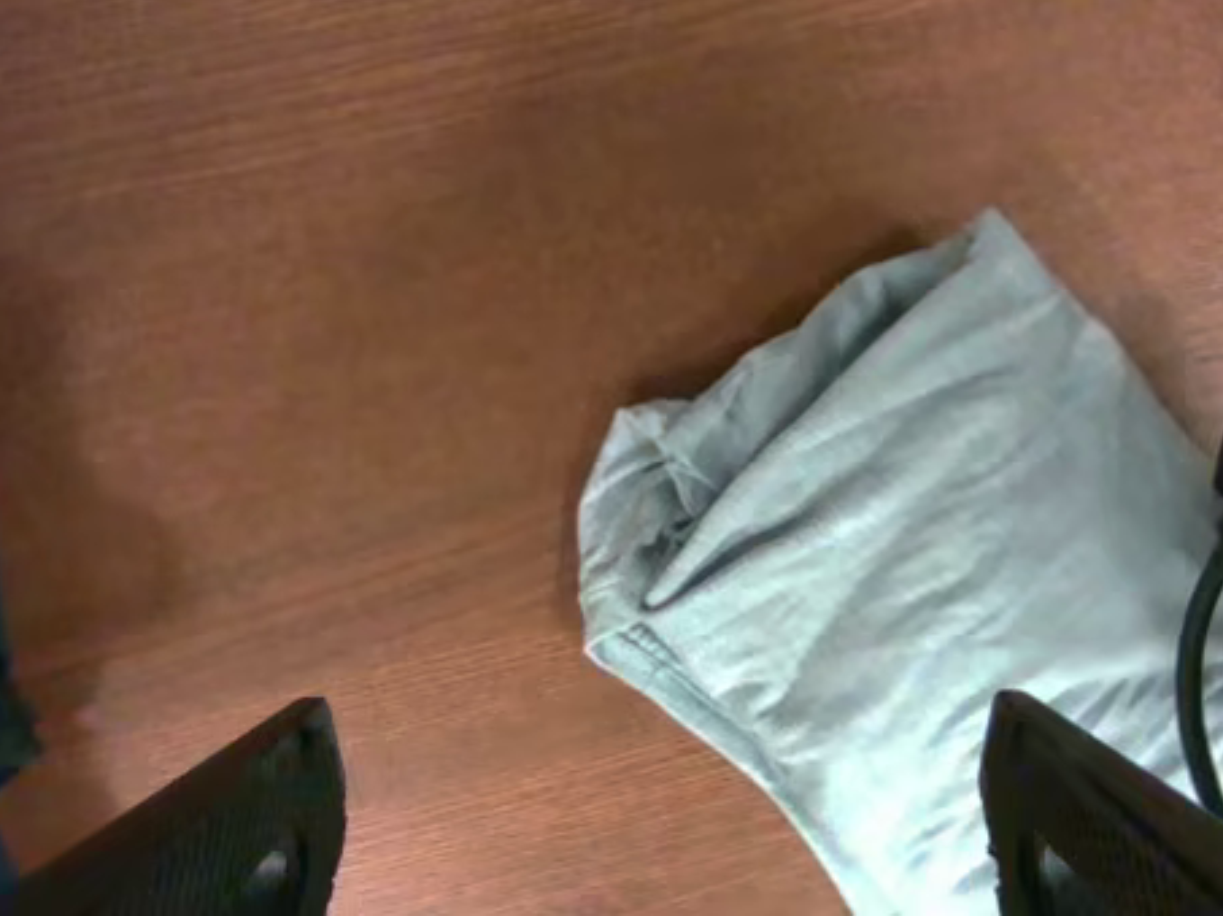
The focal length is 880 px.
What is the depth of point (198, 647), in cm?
29.3
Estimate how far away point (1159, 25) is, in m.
0.308
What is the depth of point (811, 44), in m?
0.304
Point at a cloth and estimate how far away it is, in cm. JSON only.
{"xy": [897, 533], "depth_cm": 28.8}
